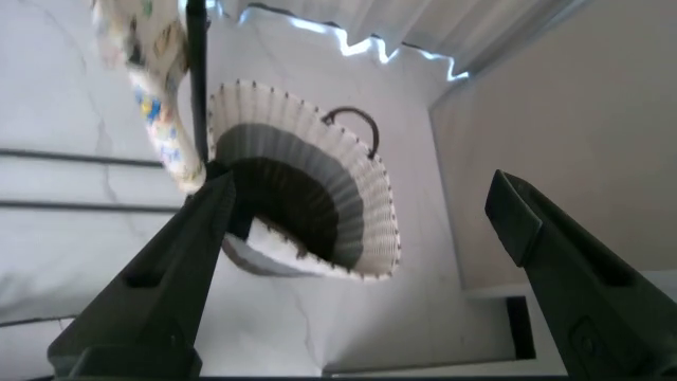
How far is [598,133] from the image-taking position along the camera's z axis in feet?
3.119

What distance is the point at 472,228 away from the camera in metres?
1.290

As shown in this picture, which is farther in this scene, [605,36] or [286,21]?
[286,21]

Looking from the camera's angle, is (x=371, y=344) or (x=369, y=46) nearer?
(x=371, y=344)

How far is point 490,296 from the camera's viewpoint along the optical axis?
1.214 m

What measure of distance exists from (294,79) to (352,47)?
332mm

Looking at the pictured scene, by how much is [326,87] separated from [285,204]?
21.68 inches

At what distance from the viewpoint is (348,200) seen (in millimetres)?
970

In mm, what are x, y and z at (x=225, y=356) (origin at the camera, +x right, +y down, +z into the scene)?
(-314, 467, 962)

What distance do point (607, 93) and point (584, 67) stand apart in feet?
0.364

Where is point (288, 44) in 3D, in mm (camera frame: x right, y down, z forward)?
(-193, -574, 1347)

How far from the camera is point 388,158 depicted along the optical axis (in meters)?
1.369

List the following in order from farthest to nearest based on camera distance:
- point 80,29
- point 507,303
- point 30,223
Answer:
1. point 507,303
2. point 80,29
3. point 30,223

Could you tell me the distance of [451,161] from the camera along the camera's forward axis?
1.394 m

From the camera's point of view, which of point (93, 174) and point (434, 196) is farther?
point (434, 196)

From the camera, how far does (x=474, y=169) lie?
51.04 inches

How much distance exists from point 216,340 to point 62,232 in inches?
19.87

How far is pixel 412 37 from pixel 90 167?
131.8 centimetres

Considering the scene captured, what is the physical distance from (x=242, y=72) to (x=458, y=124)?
85.6 centimetres

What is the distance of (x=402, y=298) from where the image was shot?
120.8cm

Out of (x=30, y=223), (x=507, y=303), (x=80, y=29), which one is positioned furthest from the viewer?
(x=507, y=303)

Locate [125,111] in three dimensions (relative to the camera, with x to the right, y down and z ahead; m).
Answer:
(-0.657, -0.246, 1.055)

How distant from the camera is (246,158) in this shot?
3.253 ft
